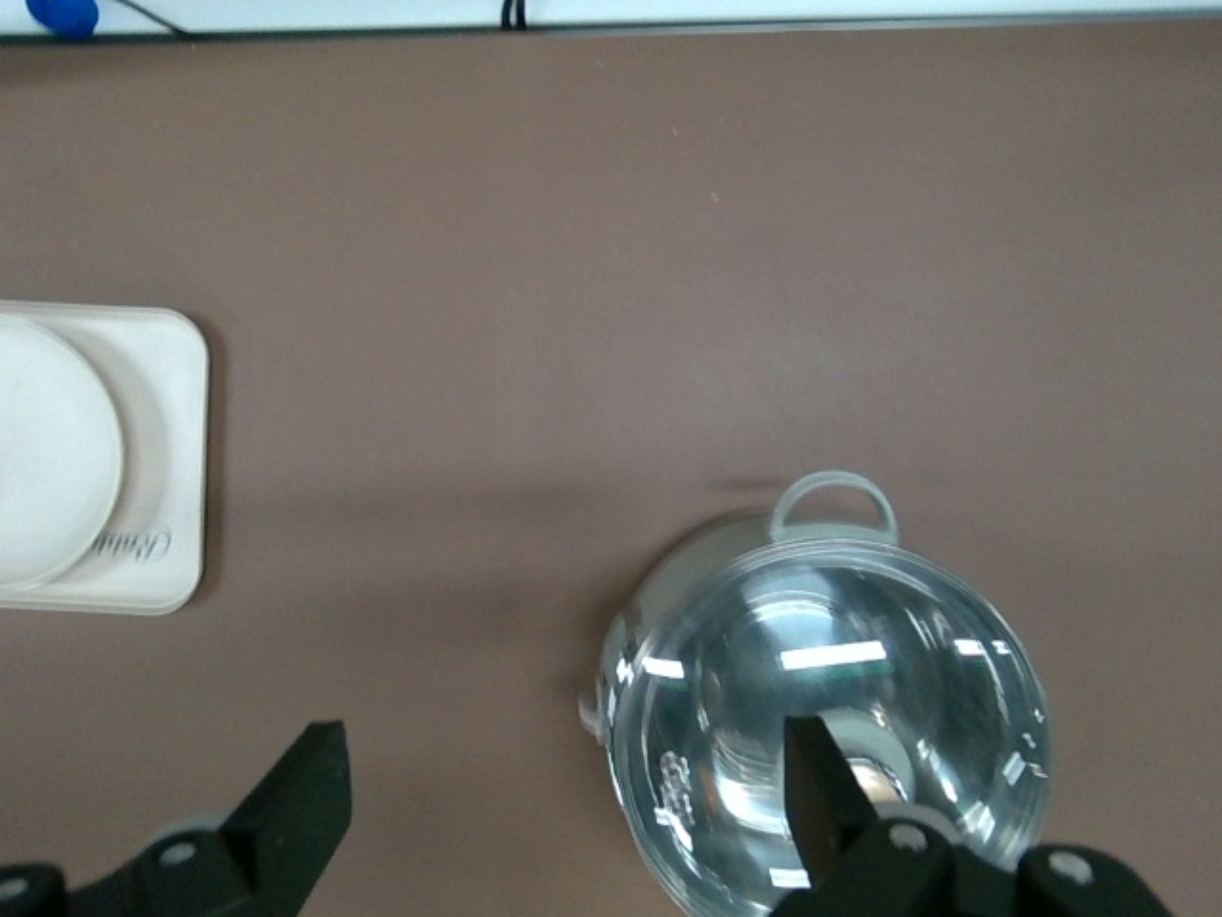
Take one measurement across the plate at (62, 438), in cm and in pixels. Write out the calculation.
Real span ~ 16.8 cm
Edges: (62, 341), (62, 572)
Span in the image = 572 - 341 = 231 px
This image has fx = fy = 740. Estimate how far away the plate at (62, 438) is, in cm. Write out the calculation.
Distance = focal length * real span / span in the image = 740 * 16.8 / 231 = 53.8 cm
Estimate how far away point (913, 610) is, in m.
0.421
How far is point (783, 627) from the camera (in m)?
0.493
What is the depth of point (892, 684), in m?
0.476
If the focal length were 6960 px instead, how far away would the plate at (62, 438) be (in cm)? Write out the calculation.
Distance = focal length * real span / span in the image = 6960 * 16.8 / 231 = 506.2 cm
